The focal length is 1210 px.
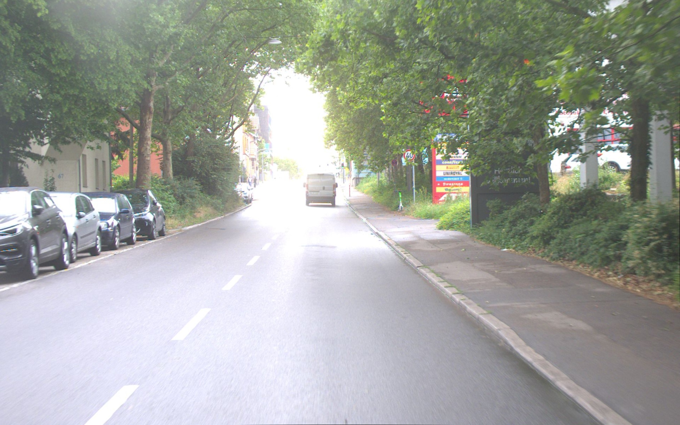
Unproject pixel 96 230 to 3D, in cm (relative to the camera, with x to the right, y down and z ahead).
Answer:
(-526, 49, 2641)

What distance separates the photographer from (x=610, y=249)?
19.8 m

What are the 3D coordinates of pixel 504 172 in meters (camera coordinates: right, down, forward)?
(5.08, -1.08, 37.10)

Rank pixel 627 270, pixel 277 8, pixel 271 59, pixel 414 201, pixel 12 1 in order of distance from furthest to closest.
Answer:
pixel 271 59 > pixel 414 201 > pixel 277 8 > pixel 12 1 > pixel 627 270

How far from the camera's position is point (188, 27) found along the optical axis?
153 feet

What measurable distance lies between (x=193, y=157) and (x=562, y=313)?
49.0 metres

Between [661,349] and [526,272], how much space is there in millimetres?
8880

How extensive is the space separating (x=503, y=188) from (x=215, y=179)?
27.1 meters

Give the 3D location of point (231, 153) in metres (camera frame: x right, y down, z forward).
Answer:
(-5.41, -2.75, 61.65)

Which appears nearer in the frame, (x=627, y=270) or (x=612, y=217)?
(x=627, y=270)

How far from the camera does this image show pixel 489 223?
1459 inches

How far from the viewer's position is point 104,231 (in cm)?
2730

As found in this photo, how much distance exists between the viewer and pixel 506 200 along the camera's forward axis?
34439 millimetres

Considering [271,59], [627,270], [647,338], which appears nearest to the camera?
[647,338]

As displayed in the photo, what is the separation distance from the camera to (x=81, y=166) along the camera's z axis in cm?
5779

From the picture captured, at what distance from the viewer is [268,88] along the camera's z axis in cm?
7740

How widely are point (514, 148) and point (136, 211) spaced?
10361 mm

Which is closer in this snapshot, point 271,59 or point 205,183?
point 205,183

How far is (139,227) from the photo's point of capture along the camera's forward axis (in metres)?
32.5

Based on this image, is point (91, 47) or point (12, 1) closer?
point (12, 1)

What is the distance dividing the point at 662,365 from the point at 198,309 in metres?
6.90

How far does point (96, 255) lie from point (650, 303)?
52.6 feet

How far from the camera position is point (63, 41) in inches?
1505
